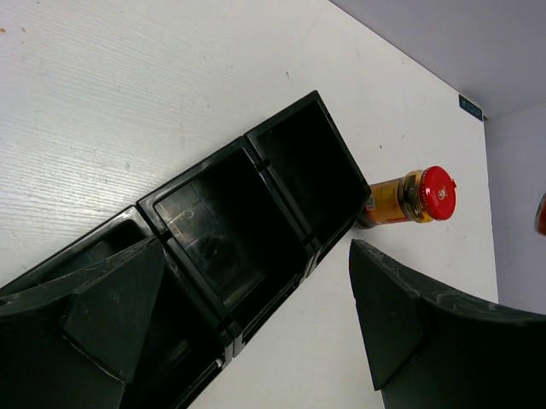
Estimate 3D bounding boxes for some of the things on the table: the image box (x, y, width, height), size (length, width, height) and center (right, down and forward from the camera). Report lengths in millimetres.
- black plastic bin: [139, 137, 175, 217]; [163, 116, 81]; [-46, 41, 332] mm
- black plastic bin: [246, 91, 125, 171]; [167, 116, 82]; [33, -24, 399] mm

